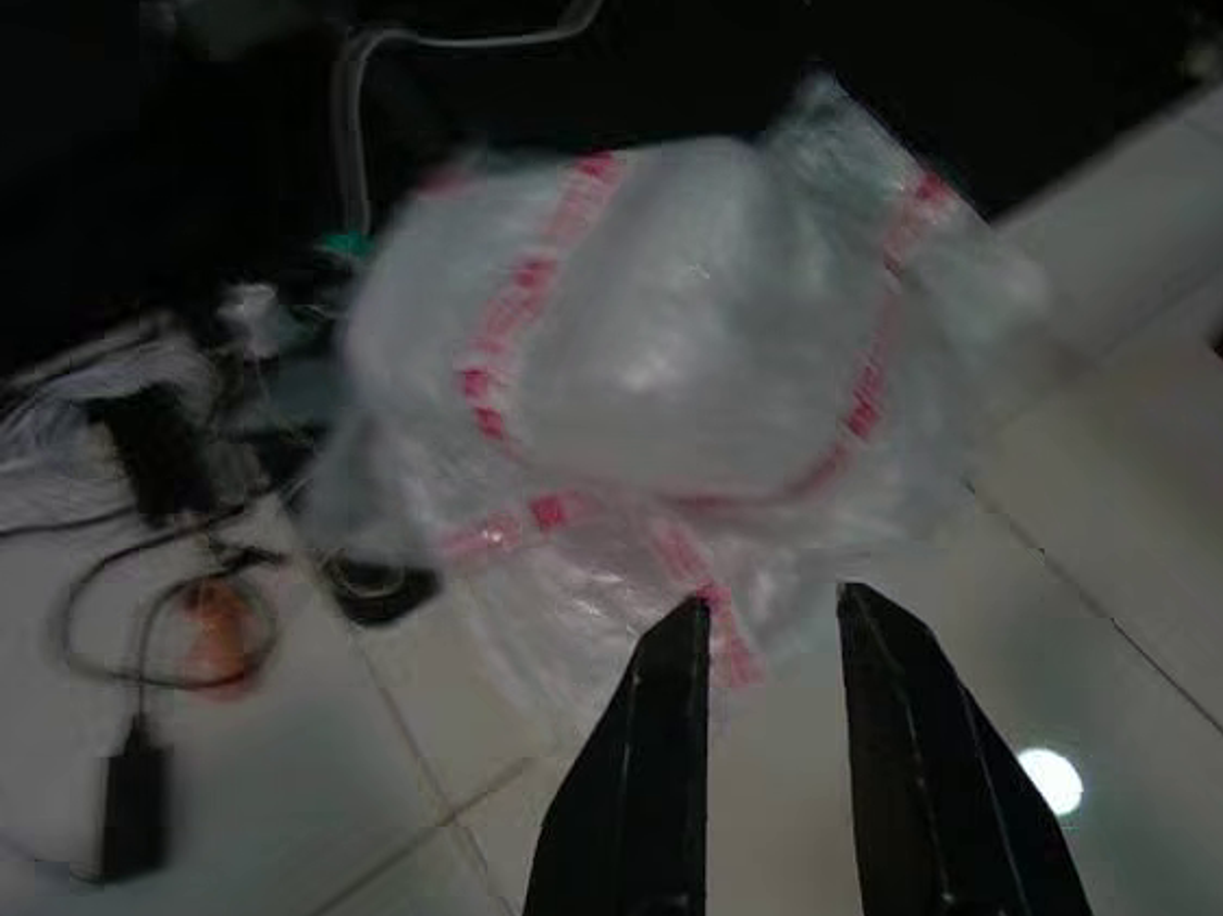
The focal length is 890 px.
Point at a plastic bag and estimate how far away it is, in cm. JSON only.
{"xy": [664, 373], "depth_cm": 59.5}
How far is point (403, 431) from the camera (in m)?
0.774
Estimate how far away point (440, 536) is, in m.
0.804
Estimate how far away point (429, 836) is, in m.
0.757
